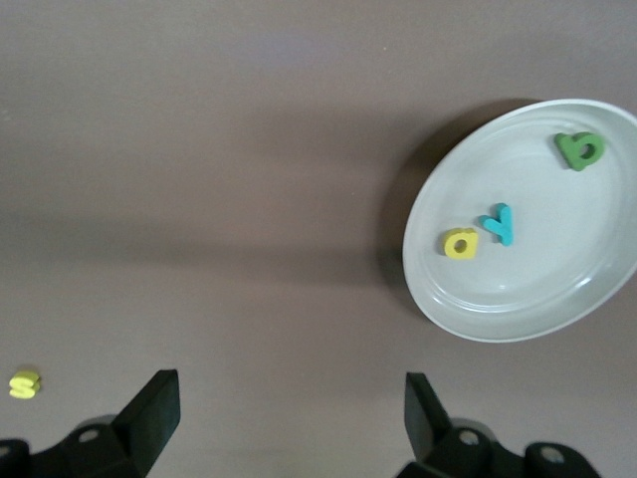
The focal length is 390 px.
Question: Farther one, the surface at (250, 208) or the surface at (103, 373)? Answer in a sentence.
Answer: The surface at (103, 373), it's more distant.

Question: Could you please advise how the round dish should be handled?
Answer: Grip the rim gently, keeping it level

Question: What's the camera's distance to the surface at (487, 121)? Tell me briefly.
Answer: Somewhere near 26.9 cm.

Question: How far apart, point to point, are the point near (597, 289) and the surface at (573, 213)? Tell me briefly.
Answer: Looks like 7.2 cm.

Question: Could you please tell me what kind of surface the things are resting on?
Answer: They are resting on a plain, smooth, greyish-brown surface.

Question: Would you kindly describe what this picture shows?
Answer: Two black gripper fingers reach over a plain surface with a white plate holding green, blue and yellow letter-shaped pieces, and another small yellow piece lies off to the left.

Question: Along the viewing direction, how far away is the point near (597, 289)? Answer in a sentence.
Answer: I'd estimate 32.0 cm.

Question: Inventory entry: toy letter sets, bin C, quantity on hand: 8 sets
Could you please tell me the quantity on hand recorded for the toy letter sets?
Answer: 8 sets

